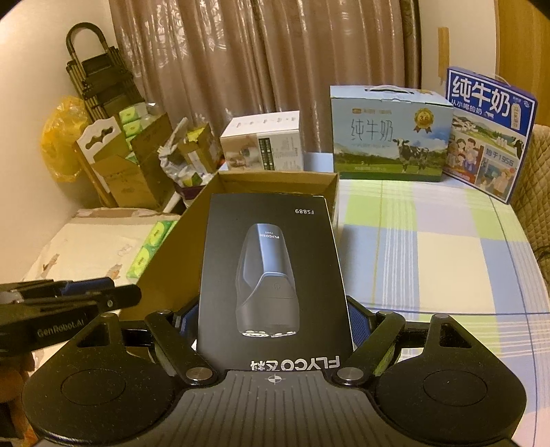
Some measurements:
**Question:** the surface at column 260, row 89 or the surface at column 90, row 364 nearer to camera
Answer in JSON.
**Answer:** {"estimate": "surface at column 90, row 364"}

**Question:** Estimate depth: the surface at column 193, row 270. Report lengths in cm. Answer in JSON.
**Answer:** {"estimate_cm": 39.0}

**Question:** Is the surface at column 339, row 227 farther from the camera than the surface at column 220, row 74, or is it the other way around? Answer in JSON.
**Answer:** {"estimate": "surface at column 220, row 74"}

